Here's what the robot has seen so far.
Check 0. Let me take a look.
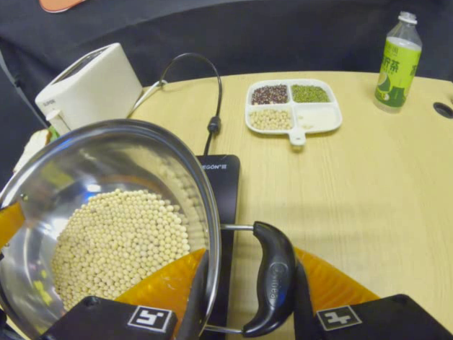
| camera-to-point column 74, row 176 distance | 22.5 centimetres |
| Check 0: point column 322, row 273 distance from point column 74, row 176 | 26.2 centimetres |
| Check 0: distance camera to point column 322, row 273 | 10.0 centimetres |
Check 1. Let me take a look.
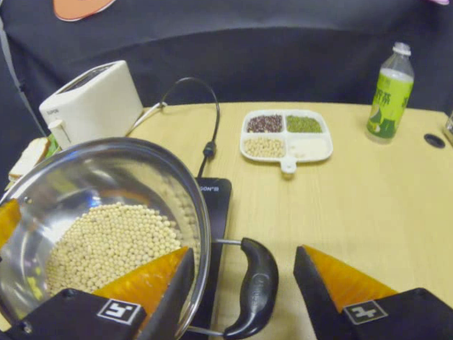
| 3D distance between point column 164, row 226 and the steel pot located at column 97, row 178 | 11.0 centimetres |
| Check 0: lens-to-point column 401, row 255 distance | 18.7 centimetres |
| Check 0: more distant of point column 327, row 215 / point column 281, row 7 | Point column 281, row 7 |
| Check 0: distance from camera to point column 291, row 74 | 44.9 centimetres |
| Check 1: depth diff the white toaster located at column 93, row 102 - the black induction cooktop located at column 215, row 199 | 6.2 centimetres |
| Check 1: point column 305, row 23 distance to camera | 43.2 centimetres |
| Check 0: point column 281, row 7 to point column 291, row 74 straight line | 20.4 centimetres |
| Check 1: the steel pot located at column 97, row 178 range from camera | 24.5 centimetres |
